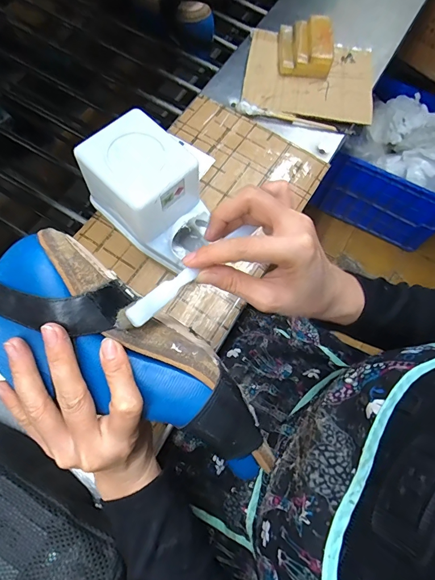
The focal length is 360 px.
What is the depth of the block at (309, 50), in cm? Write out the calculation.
Opposite edges: (311, 16), (311, 78)
Physical size ≈ 10.2 cm
Size in the image = 78 − 16 = 62 px
Depth = focal length × physical size ÷ size in the image = 360 × 10.2 ÷ 62 = 59.2 cm
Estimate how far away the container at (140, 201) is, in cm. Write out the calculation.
Opposite edges: (91, 135), (205, 243)
Physical size ≈ 19.0 cm
Size in the image = √((205 − 91)² + (243 − 135)²) = 157 px
Depth = focal length × physical size ÷ size in the image = 360 × 19.0 ÷ 157 = 43.6 cm
